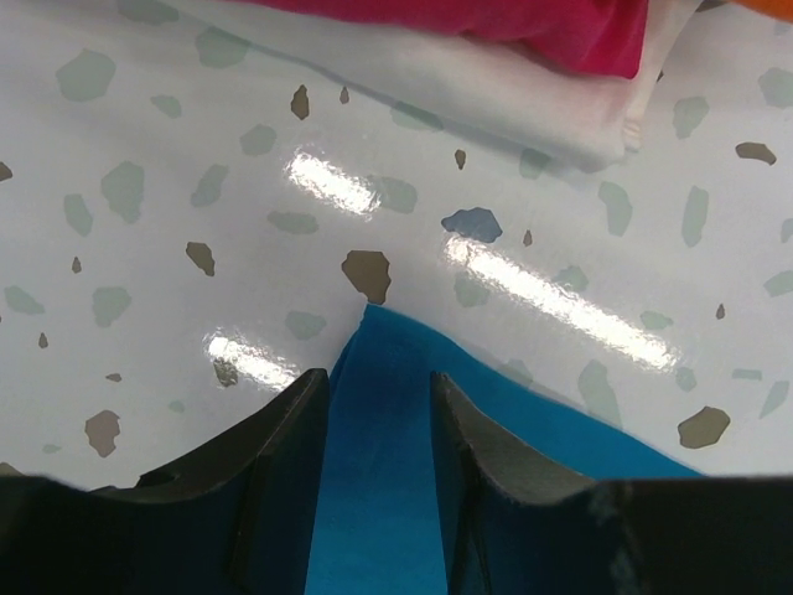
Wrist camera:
- L/R offset to the magenta pink t-shirt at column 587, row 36 from the tips in cm? Answer in a sentence.
- I'd say 5.2cm right.
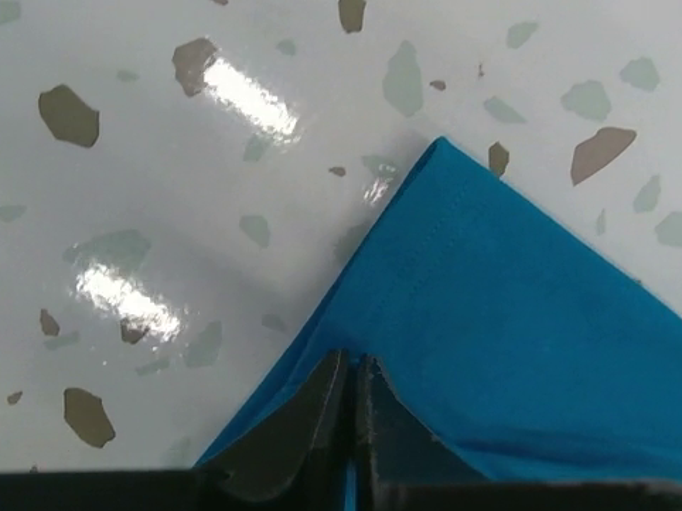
- L/R offset to the cloth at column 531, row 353 from the tips in cm? Answer in a sentence.
- I'd say 5.8cm right.
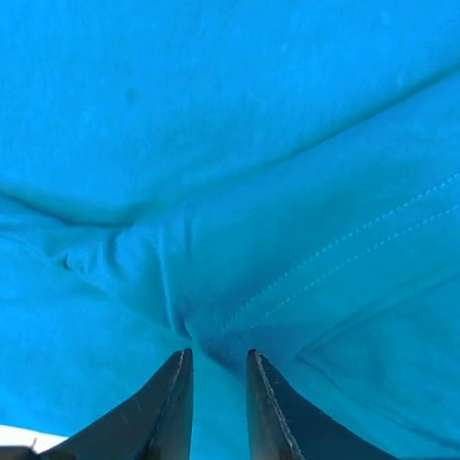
- L/R offset to the teal cloth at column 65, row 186 from the tips in cm? Answer in a sentence.
- I'd say 5.0cm left.
